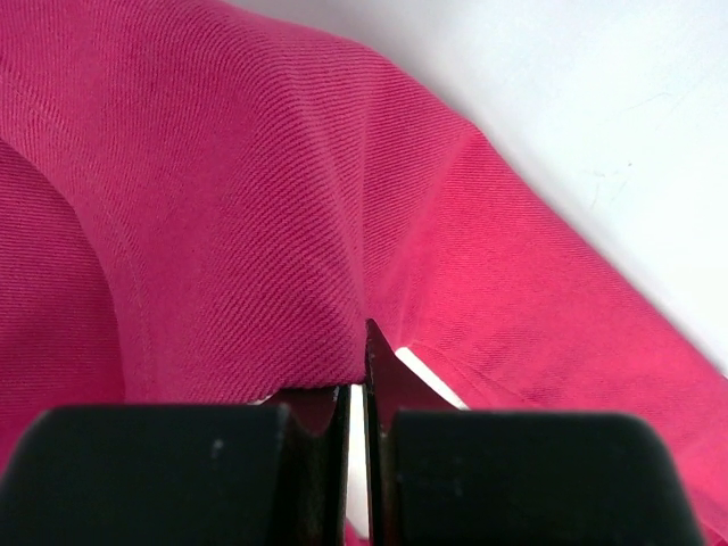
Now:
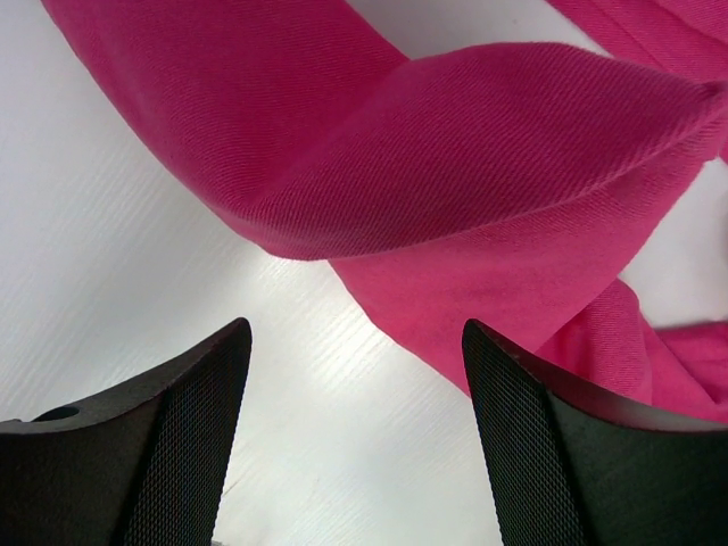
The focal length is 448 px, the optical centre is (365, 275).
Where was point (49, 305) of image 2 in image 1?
out of view
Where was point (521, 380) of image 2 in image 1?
on the gripper
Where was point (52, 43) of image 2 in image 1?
out of view
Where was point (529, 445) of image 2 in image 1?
on the gripper
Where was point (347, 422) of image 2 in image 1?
out of view
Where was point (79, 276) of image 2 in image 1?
out of view
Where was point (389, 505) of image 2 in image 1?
out of view
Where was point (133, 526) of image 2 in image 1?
on the gripper
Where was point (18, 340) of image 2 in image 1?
out of view
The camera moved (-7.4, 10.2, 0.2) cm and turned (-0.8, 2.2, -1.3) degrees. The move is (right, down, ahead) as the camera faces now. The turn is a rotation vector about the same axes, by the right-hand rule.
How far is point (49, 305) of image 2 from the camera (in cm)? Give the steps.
In image 1: out of view, so can't triangulate
Depth ≈ 24.9 cm
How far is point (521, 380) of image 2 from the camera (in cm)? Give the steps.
In image 1: it moves with the camera, so can't triangulate
Depth ≈ 9.7 cm
